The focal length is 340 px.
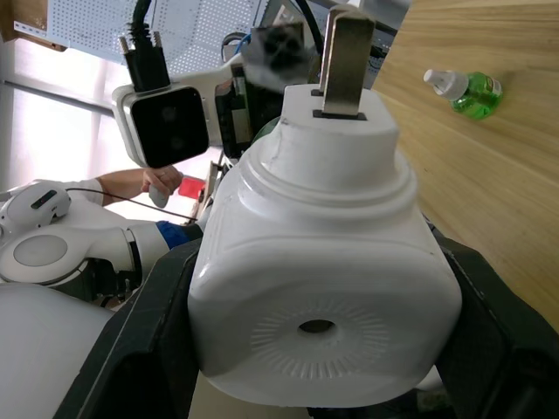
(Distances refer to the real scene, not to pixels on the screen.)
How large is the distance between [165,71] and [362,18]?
150 millimetres

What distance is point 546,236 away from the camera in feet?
0.919

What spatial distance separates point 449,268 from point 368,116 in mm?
34

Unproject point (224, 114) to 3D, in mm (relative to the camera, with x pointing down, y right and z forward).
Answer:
(-52, -31, 189)

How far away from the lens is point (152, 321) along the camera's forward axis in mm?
62

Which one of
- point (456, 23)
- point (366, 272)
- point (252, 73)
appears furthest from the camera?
point (456, 23)

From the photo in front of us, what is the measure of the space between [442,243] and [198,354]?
0.204ft

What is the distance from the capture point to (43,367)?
0.688 ft

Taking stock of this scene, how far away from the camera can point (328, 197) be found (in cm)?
6.3

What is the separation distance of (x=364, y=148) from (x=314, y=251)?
0.068 feet

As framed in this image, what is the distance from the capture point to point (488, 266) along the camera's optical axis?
73 millimetres

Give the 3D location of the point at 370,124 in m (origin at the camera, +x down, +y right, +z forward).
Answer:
(-0.016, 0.017, 0.064)

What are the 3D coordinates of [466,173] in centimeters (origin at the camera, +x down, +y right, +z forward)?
(-3.9, 20.5, 37.3)

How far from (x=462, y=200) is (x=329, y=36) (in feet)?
1.172

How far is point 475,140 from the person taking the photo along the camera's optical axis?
0.373 m

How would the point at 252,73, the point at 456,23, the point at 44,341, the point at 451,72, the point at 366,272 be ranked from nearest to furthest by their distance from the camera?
the point at 366,272
the point at 252,73
the point at 44,341
the point at 451,72
the point at 456,23

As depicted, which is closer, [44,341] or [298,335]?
[298,335]

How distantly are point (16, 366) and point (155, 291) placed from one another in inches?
8.39

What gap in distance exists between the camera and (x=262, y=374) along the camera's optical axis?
8.1 cm

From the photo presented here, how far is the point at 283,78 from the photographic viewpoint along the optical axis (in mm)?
180

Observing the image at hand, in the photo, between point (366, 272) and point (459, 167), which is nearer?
point (366, 272)

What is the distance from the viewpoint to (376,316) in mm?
69
